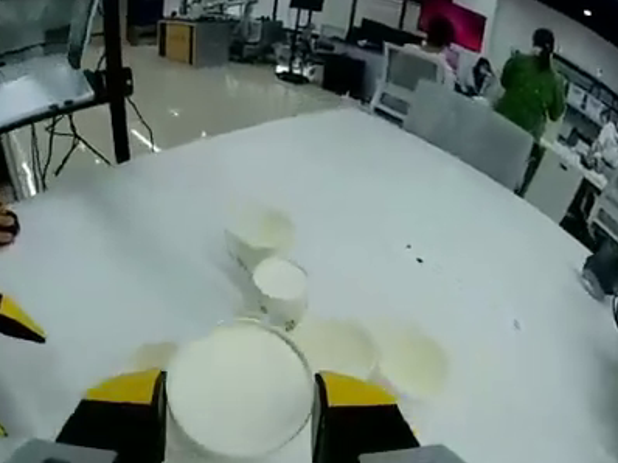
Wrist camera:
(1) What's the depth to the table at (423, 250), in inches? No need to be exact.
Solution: 21
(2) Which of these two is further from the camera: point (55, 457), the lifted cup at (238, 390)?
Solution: lifted cup at (238, 390)
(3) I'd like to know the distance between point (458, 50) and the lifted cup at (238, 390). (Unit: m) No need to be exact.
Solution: 3.16
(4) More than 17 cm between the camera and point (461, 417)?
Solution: yes
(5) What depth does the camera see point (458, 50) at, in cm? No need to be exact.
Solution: 239
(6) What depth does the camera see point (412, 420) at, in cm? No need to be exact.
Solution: 30
